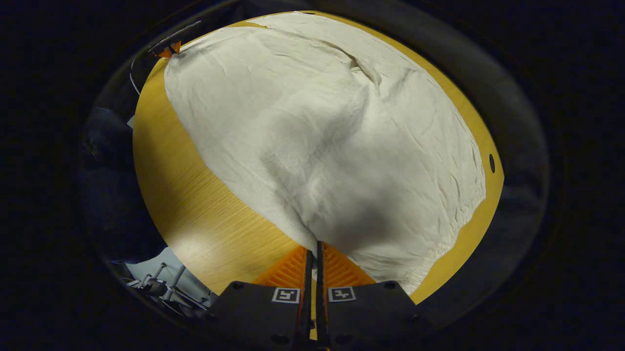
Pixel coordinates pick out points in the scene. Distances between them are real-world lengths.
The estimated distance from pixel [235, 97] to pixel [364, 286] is 228 millimetres.
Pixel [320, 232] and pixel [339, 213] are 28 millimetres apart.
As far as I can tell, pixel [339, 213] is 141 millimetres from the camera.
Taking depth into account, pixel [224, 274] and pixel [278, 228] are 107 millimetres apart.
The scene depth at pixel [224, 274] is 132 millimetres.
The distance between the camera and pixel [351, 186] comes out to 141 millimetres.
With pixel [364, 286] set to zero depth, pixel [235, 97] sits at 77 millimetres.
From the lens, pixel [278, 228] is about 141 millimetres away.
